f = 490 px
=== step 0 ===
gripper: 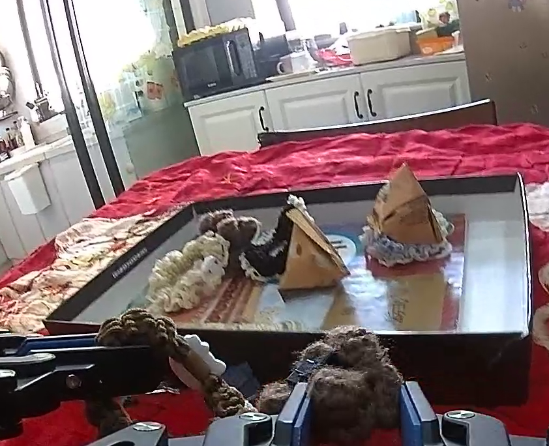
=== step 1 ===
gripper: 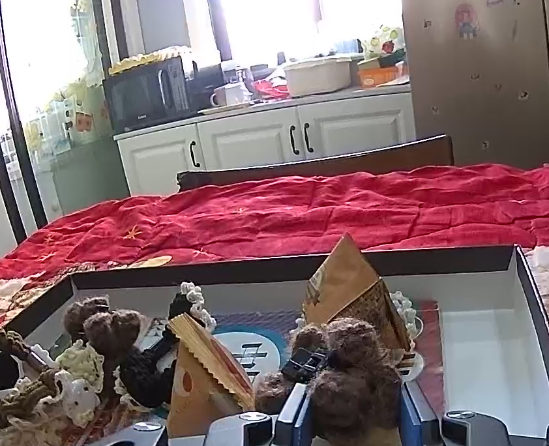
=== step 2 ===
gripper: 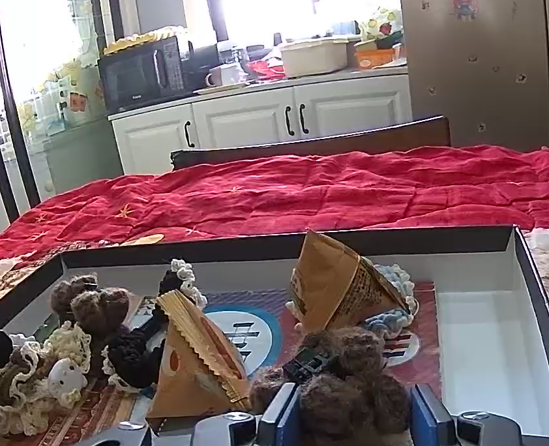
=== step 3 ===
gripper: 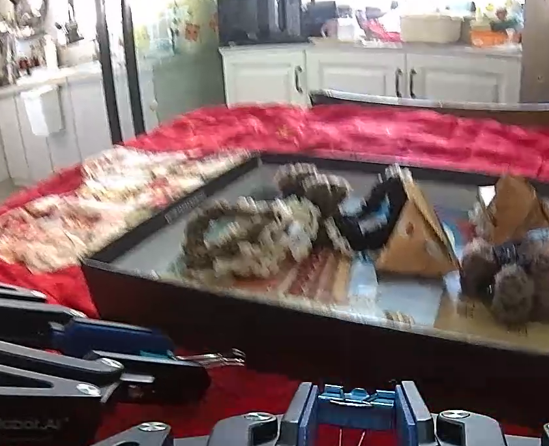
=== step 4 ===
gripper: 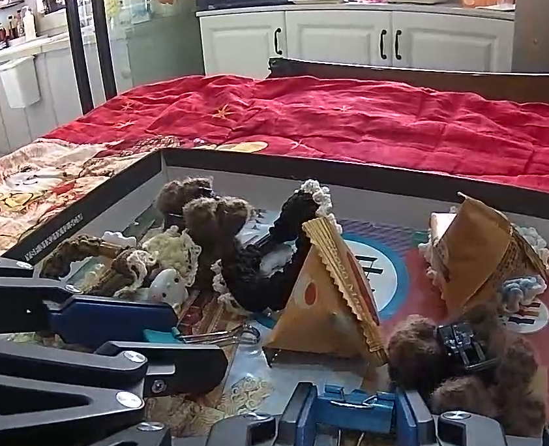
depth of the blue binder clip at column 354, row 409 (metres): 0.12
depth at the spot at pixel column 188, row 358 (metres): 0.17
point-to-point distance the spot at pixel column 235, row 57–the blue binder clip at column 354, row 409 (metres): 2.10
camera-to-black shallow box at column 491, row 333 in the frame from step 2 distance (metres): 0.21
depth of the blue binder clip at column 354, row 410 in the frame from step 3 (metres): 0.12
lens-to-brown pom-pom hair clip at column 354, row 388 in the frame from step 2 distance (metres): 0.13
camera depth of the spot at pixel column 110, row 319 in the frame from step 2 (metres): 0.24
